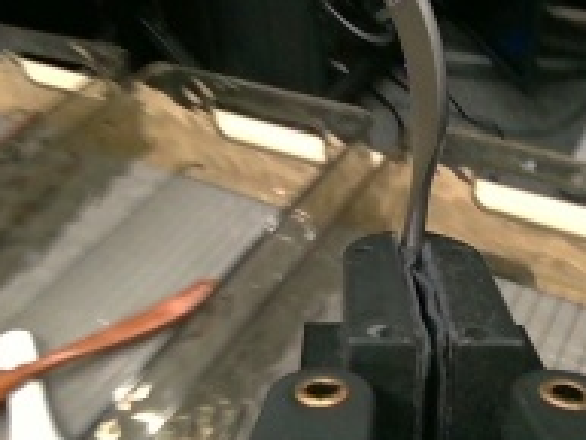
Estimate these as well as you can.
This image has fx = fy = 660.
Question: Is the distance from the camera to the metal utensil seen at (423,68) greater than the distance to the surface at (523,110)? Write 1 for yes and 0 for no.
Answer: 0

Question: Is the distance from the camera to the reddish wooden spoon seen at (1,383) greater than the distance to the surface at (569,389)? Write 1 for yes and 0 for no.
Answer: 1

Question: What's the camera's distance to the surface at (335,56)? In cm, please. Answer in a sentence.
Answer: The distance between the lens and the surface at (335,56) is 156.1cm.

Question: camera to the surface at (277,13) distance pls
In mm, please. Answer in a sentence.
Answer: Relative to the camera, the surface at (277,13) sits at a depth of 1445mm.

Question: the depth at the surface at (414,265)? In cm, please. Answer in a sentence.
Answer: The surface at (414,265) sits 9.4cm from the camera.

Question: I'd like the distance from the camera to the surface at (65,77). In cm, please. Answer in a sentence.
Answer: The depth of the surface at (65,77) is 49.5cm.

